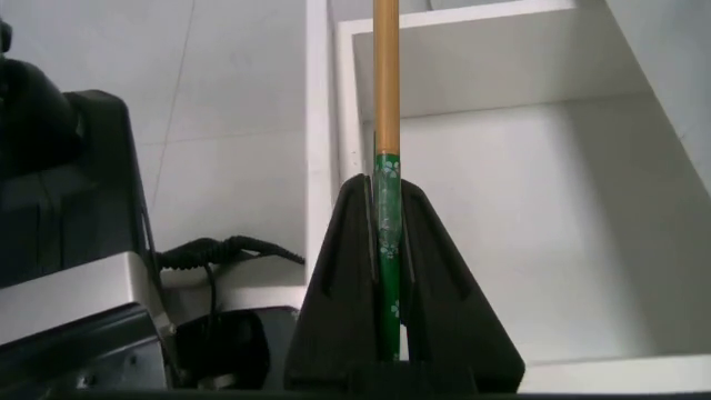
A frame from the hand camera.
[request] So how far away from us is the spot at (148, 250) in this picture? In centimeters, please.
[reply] 34.7 cm
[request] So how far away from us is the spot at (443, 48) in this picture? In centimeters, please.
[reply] 35.9 cm
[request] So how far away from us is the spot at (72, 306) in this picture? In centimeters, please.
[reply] 30.0 cm
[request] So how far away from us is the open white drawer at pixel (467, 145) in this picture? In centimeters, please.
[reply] 43.3 cm
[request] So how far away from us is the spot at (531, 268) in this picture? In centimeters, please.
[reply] 36.4 cm
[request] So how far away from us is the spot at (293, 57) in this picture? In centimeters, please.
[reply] 105.6 cm
